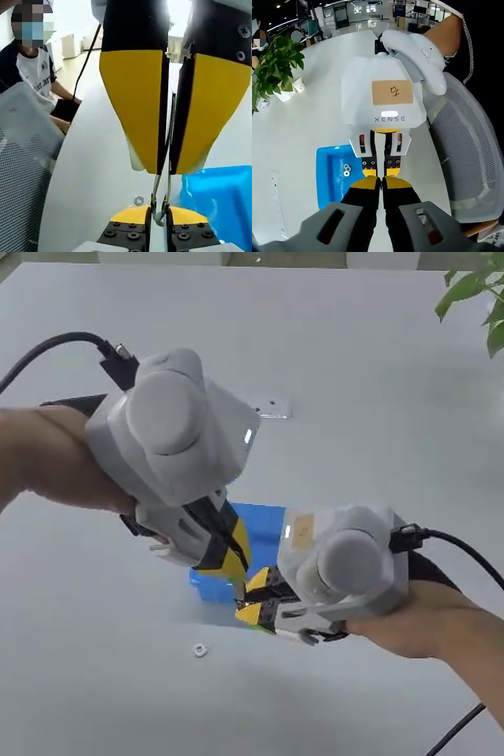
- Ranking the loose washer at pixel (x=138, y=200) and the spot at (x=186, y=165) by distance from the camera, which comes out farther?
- The loose washer at pixel (x=138, y=200)
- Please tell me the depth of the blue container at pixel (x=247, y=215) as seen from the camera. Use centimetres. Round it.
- 15cm
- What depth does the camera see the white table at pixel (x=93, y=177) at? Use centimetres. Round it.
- 25cm
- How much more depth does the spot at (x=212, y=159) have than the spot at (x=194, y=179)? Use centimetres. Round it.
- 7cm
